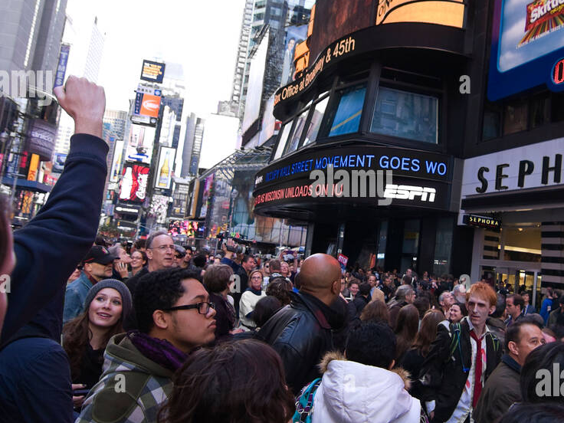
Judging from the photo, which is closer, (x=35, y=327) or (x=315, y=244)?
(x=35, y=327)

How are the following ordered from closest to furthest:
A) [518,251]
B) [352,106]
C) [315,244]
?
[518,251]
[352,106]
[315,244]

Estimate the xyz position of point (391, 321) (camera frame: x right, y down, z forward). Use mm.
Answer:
(1504, 1501, 6828)

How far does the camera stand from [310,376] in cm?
411

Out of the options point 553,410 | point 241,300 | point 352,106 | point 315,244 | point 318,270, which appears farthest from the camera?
point 315,244

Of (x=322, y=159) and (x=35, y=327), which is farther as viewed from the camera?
(x=322, y=159)

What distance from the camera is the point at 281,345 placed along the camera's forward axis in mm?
4012

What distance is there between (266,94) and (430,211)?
196 feet

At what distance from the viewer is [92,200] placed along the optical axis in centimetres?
191

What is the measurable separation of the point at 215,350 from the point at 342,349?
2.68m

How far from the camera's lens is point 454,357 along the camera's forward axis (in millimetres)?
4781

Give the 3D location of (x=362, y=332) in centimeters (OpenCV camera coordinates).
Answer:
(50, 74, 307)

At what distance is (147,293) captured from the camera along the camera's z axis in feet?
9.80

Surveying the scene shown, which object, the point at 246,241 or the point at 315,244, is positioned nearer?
the point at 315,244

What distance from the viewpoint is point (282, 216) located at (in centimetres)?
3462

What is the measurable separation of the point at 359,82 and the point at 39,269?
25.6 meters

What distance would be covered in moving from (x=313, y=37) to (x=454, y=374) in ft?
115

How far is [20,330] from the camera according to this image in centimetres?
313

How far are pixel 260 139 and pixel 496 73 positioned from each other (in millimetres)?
59801

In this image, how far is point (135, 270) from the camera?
461 inches

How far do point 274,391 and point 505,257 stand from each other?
22.1 m

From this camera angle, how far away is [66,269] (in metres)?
1.82

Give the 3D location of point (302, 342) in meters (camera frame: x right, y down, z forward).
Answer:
(0.18, 1.03, 4.05)
